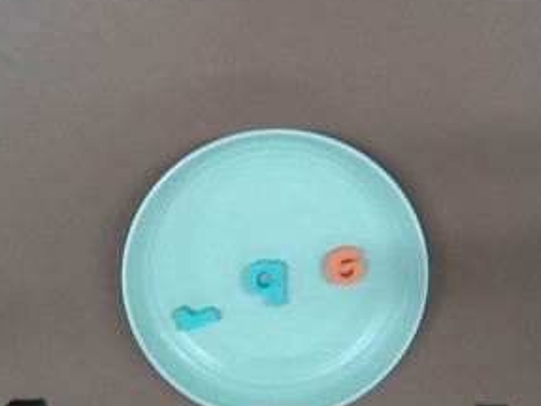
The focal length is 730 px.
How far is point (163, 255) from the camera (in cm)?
48.7
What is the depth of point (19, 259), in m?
0.49
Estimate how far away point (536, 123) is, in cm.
48.9
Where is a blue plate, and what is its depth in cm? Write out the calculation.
Location: (262, 323)
Edges: (123, 275), (426, 275)
Apparent size = 426 - 123 = 303 px
Physical size ≈ 19.8 cm
Depth = focal length × physical size / apparent size = 730 × 19.8 / 303 = 47.7 cm
